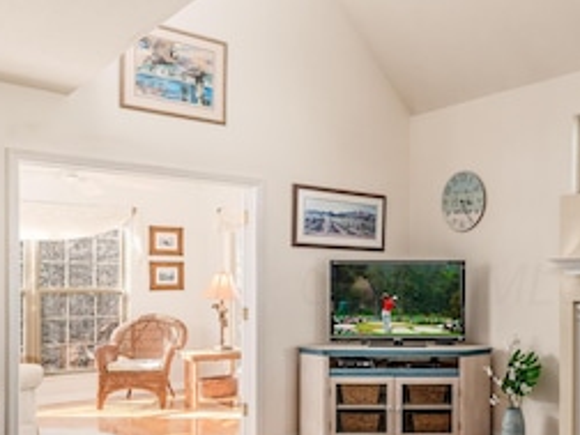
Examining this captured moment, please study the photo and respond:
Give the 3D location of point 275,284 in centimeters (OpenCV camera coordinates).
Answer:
(-8, 50, 514)

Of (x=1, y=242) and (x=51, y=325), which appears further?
(x=51, y=325)

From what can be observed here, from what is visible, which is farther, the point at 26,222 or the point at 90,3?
the point at 26,222

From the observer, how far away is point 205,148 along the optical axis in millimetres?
4944

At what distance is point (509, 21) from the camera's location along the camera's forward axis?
4.47m

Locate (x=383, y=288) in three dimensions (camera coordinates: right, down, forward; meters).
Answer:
(0.72, 0.55, 5.14)

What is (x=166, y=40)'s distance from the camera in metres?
4.86

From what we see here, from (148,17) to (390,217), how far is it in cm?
306

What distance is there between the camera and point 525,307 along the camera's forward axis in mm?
4654

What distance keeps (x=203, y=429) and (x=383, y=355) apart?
184cm

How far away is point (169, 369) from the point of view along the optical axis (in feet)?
22.4

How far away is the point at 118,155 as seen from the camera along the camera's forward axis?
4.64 m

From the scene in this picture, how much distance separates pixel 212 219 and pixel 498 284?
4.02 meters

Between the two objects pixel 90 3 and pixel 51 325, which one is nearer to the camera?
pixel 90 3

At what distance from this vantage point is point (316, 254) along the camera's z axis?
531 cm

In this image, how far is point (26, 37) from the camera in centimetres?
350

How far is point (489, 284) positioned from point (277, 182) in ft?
5.76

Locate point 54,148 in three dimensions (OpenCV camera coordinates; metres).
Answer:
(-1.31, -0.38, 4.42)

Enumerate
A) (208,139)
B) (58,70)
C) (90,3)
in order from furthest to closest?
(208,139), (58,70), (90,3)

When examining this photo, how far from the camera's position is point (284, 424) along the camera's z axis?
509cm

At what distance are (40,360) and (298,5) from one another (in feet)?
14.4

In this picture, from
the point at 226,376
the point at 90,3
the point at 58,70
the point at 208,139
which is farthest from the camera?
the point at 226,376

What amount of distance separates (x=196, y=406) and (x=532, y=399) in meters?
3.52
